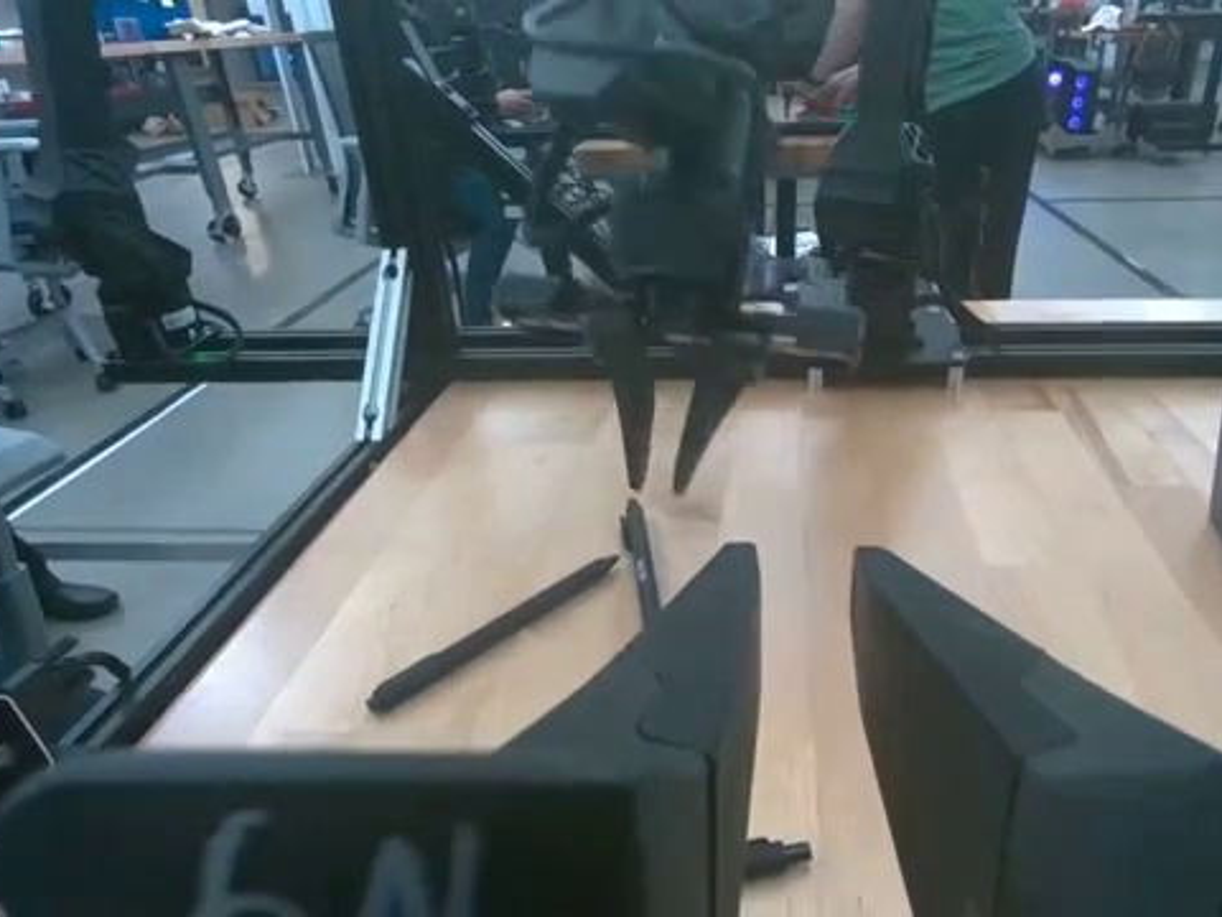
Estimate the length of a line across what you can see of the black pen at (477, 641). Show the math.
Physical span ≈ 14.0 cm
Edges: (368, 707), (617, 558)
Span in pixels = √((617 − 368)² + (707 − 558)²) = 290 px
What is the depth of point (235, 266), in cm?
372.1
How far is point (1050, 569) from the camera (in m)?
0.432
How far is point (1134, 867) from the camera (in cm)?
4.8
